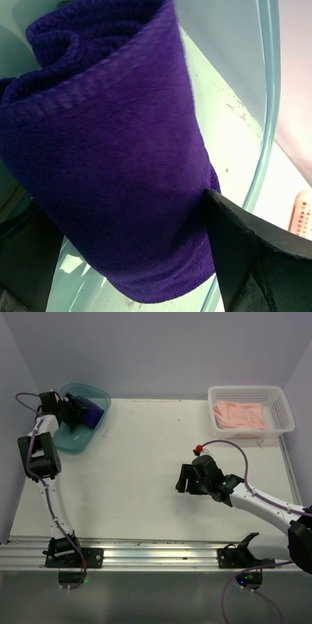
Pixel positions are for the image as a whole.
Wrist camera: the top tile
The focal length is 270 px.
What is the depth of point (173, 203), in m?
0.11
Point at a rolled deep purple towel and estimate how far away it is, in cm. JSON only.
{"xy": [106, 139], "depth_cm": 7.5}
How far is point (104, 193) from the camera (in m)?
0.09
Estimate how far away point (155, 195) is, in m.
0.10
